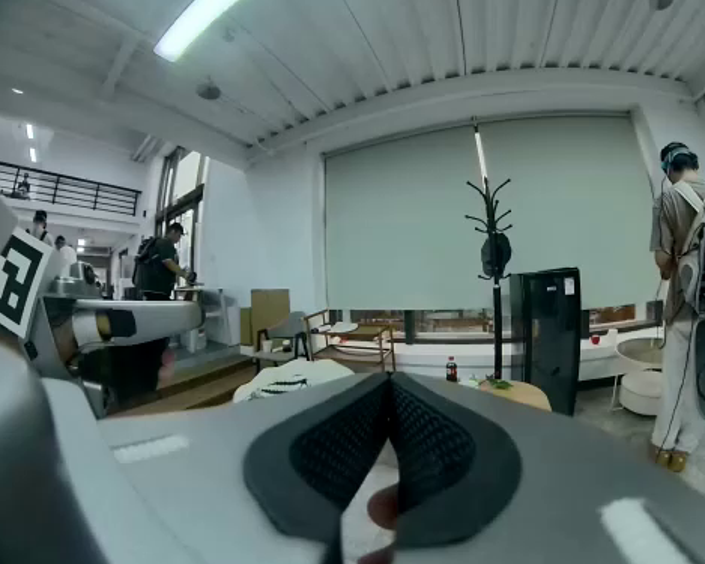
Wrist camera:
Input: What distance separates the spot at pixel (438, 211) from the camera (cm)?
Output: 184.5 cm
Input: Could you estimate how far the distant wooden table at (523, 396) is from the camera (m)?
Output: 0.830 m
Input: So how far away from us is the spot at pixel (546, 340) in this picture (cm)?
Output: 104.6 cm
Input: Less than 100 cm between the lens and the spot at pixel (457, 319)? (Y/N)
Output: N
